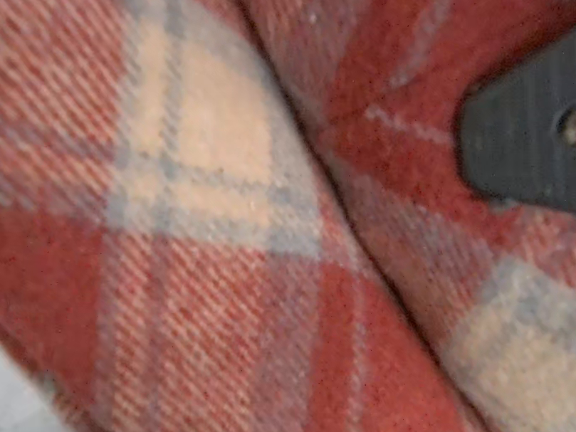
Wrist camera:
### how about the point at (x=43, y=74), is it farther than 5.5 cm from the camera
Yes or no?
yes

### What depth would a depth sensor at the camera report for the point at (x=305, y=254)? Give it in cm. Just the number.
10.6

### Which is the more distant of the point at (x=373, y=132) and the point at (x=132, y=383)?
point at (x=373, y=132)

